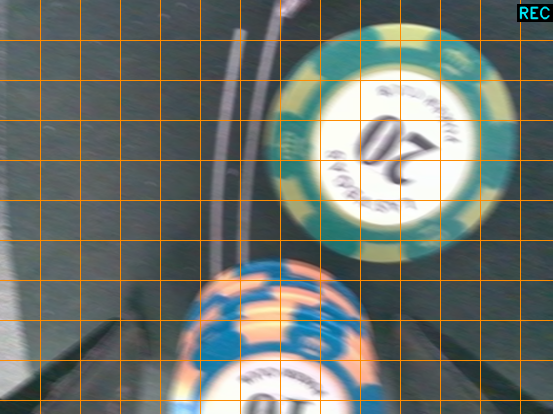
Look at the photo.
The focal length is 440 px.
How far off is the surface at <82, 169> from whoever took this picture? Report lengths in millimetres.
88
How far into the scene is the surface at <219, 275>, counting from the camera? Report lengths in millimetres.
94
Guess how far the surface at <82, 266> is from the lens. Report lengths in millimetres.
94
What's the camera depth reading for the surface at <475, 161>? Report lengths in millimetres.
73
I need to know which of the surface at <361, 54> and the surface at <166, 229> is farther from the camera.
surface at <166, 229>
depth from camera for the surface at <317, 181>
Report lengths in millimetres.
74
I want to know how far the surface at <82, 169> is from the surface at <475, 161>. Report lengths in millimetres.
73
